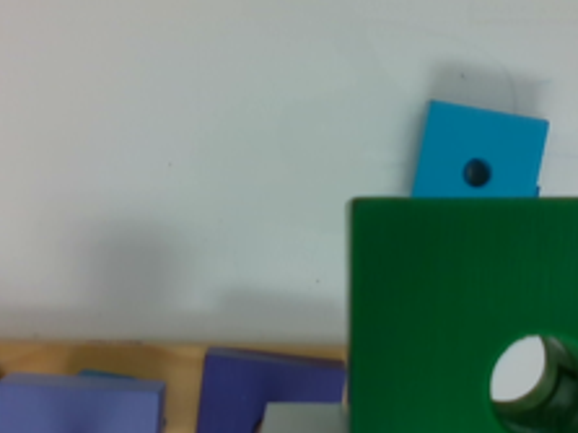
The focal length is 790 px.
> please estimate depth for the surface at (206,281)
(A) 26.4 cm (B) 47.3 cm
(B)
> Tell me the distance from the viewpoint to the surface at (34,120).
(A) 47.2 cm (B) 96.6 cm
(A)
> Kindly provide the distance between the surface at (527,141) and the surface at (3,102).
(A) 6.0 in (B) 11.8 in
(B)
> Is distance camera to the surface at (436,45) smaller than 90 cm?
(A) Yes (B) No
(A)
